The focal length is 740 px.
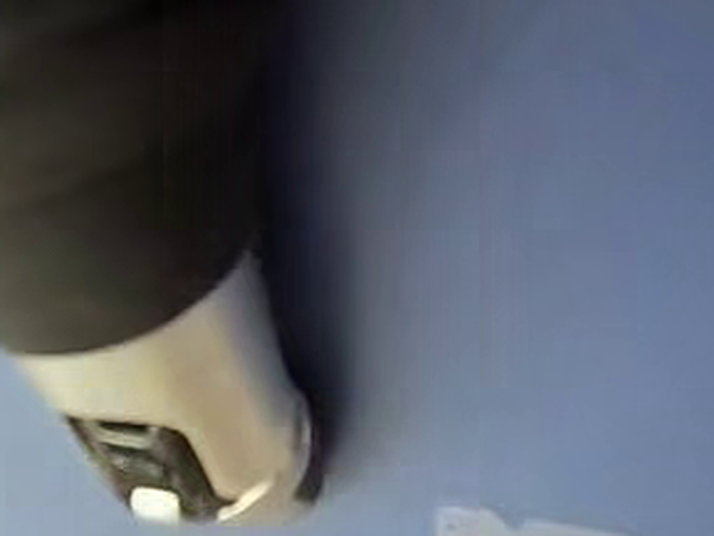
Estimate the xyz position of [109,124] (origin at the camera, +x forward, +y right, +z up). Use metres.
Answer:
(0.065, -0.022, 0.013)

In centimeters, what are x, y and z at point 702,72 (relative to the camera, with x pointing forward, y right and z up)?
(10.5, 4.7, 2.7)

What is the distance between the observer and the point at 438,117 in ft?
0.390

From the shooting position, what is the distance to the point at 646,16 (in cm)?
10.4

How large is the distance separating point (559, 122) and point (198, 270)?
0.200 ft

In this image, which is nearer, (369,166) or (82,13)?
(82,13)

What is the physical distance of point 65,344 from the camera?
8.4 cm

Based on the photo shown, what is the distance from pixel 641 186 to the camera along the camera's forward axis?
0.114m

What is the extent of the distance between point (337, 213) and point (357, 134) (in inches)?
0.61

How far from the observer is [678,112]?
108mm

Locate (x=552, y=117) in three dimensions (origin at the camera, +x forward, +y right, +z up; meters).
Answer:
(0.114, 0.029, 0.023)

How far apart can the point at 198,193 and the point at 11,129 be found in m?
0.019

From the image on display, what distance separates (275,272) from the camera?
13.9 centimetres

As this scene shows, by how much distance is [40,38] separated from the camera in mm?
58

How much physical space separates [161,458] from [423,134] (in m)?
0.063

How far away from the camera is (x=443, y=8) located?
11.1 cm

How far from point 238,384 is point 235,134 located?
38 mm

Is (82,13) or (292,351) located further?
(292,351)

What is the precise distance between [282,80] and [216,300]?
0.050 metres

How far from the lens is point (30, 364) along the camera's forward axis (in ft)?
0.284
